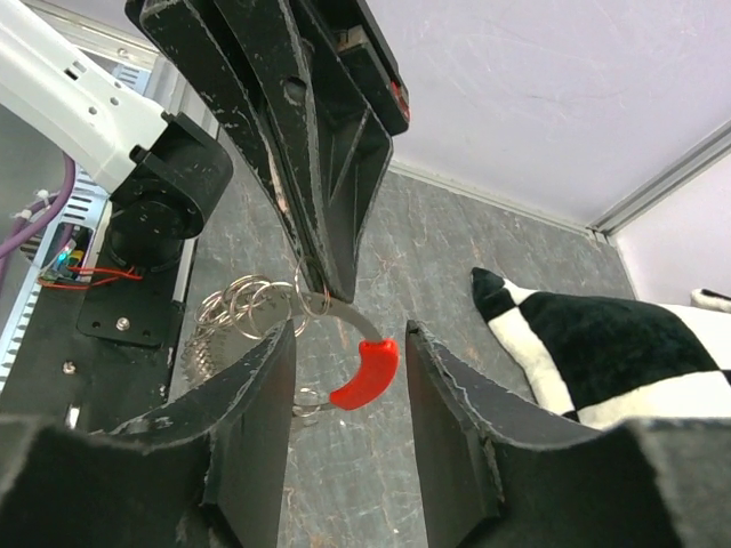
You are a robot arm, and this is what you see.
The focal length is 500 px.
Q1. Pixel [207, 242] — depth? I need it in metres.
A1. 0.507

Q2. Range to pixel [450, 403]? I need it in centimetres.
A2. 8.5

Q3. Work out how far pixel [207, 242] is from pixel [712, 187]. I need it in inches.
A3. 30.3

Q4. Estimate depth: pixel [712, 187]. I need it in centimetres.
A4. 78.3

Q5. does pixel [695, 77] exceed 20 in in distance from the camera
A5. yep

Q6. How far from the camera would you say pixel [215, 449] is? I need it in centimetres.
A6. 6.4

